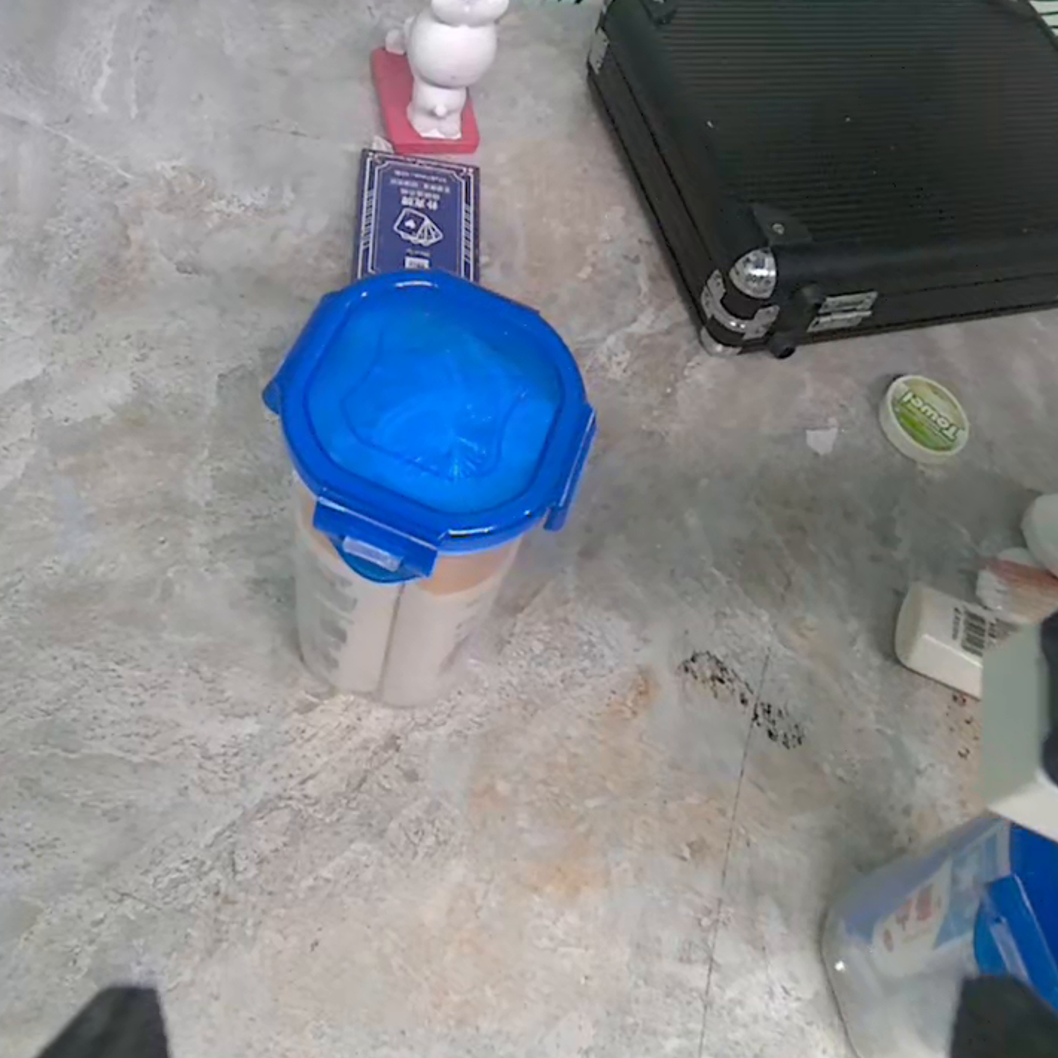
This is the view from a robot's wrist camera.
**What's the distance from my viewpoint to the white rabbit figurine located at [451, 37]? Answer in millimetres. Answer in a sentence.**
Measured from the camera, the white rabbit figurine located at [451, 37] is 489 mm away.

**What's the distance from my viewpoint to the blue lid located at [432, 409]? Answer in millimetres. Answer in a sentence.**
Measured from the camera, the blue lid located at [432, 409] is 275 mm away.

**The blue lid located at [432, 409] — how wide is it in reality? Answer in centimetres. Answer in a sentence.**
To fit around the blue lid located at [432, 409], the fingers should spread 8.4 cm.

